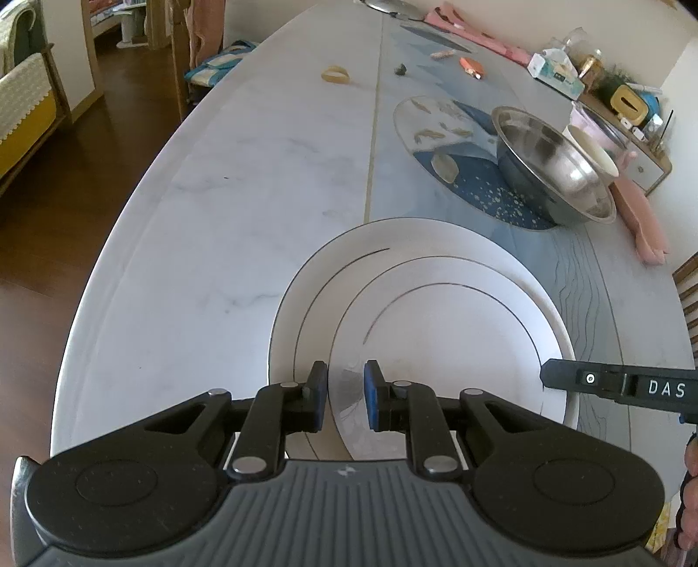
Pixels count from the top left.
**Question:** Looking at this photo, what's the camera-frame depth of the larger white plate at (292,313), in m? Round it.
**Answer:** 0.16

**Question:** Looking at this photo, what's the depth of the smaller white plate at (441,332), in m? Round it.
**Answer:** 0.18

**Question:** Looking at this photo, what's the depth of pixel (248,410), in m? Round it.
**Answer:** 0.08

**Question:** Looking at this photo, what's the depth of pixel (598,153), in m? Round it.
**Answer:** 0.38

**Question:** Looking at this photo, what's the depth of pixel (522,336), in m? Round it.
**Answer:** 0.19

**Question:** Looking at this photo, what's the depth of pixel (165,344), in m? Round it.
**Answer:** 0.17

